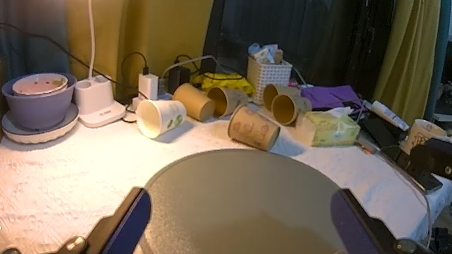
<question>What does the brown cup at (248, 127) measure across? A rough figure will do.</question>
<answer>about 6 centimeters</answer>
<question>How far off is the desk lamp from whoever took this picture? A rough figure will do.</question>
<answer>about 51 centimeters</answer>
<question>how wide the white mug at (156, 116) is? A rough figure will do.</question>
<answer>about 7 centimeters</answer>
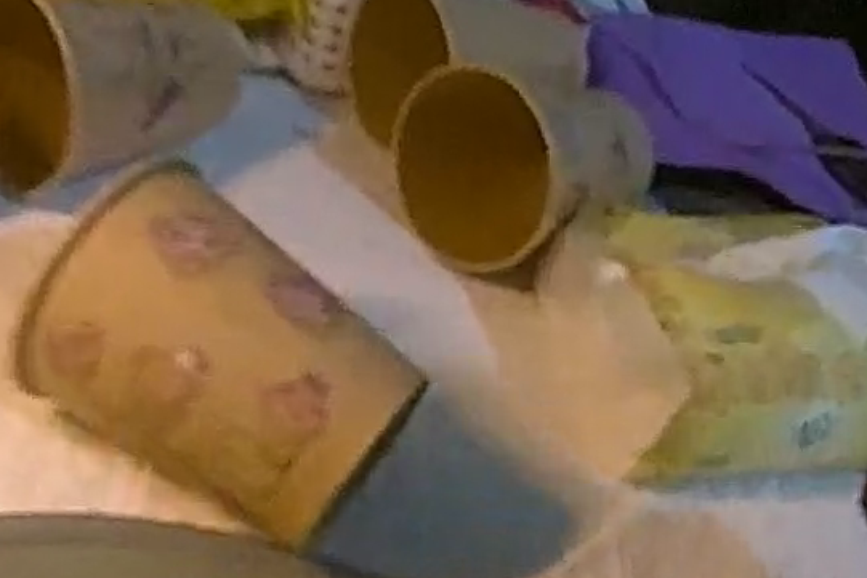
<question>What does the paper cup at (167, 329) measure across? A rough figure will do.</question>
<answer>about 6 centimeters</answer>
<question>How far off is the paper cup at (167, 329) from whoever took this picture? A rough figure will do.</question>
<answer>about 22 centimeters</answer>
